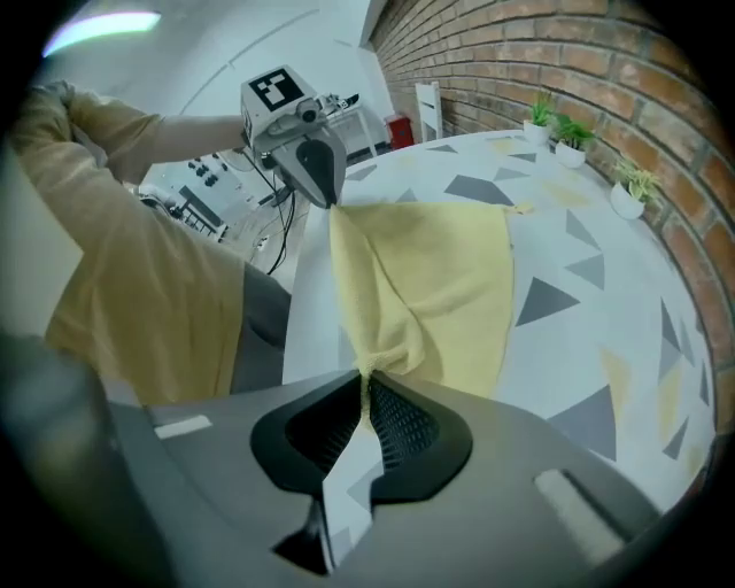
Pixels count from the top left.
> In three-dimensional space, how far apart are point 524,264 and the towel at 447,270? I need it in cm. A rough figure will do.
Around 8 cm
> dist point 505,239 to point 463,400? I need it in cm. A rough figure will do.
Around 19 cm
> Give me the range from the camera to the towel at 447,270. I need it in cm. A rough figure will do.
Around 17 cm
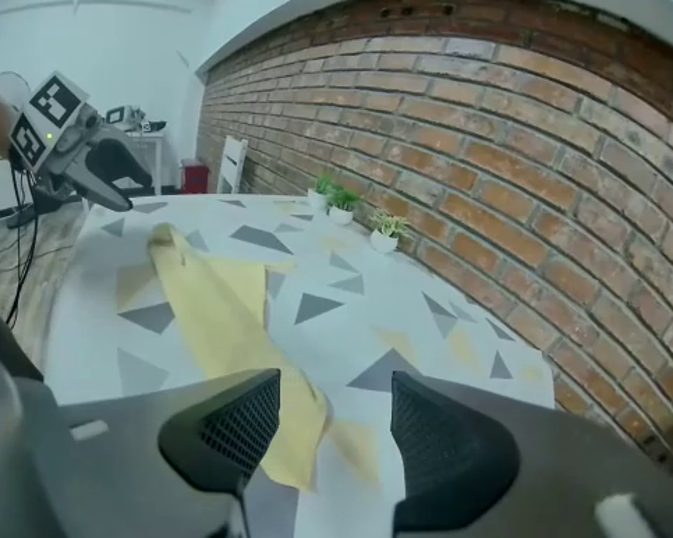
> In three-dimensional space, how far apart are the towel at 218,307 and point 257,420? I need it in cm. A rough figure will do.
Around 16 cm
> dist point 381,265 to point 422,278? I need it in cm. A rough figure will do.
Around 10 cm
> Give me the range from the camera to the towel at 218,307. I need it in cm. A rough figure will do.
Around 21 cm
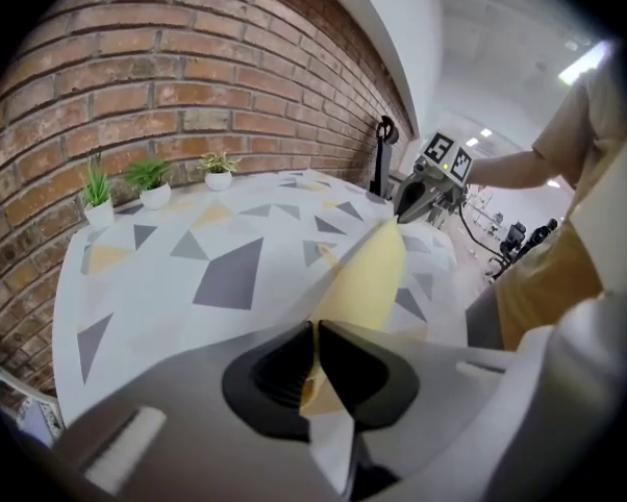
> In three-dimensional space, how far apart are point 307,104 and the towel at 369,277? I need it in cm. A rough figure will do.
Around 59 cm
> dist point 247,273 to point 419,299? I need it in cm. A rough figure will do.
Around 24 cm
> Give me the range from the camera to the towel at 369,277. I need it in cm. A rough figure will do.
Around 18 cm
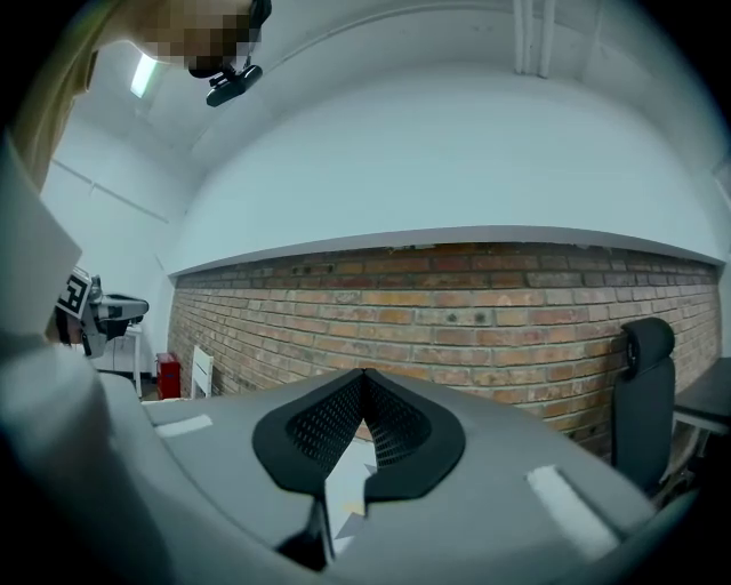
> In three-dimensional space, how far apart are point 463,280 and point 299,165? I need it in cm. A rough figure will do.
Around 89 cm
> dist point 360,445 to point 359,363? I need it in cm. A rough figure will do.
Around 28 cm
> Give me the range from the camera to point 241,158. I need it in cm. A rough figure will do.
Around 122 cm
